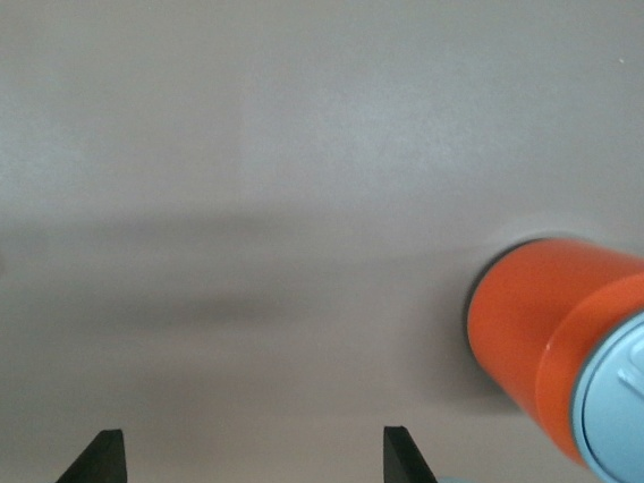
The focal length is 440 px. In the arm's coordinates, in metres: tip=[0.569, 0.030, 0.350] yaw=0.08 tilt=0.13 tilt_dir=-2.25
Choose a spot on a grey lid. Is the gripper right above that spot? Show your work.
Grey lid: pixel (616, 420)
Going straight down, the gripper lands at: (298, 262)
Gap right in the picture ≈ 0.236 m
Gap up in the picture ≈ -0.076 m
Picture right, in the arm's axes = (cos(yaw), sin(yaw)) = (cos(0.08), sin(0.08)) = (0.997, 0.080)
Picture up, in the arm's axes = (-sin(yaw), cos(yaw)) = (-0.080, 0.997)
Move = gap right * picture right + gap up * picture up = 0.236 * (0.997, 0.080) + (-0.076) * (-0.080, 0.997) = (0.241, -0.057) m
Goal = tip + move = (0.569, 0.030) + (0.241, -0.057) = (0.810, -0.027) m
Distance to move = sqrt(0.241^2 + (-0.057)^2) = 0.248 m
Lined up (within 0.02 m)? 0.248 >= 0.02, so no
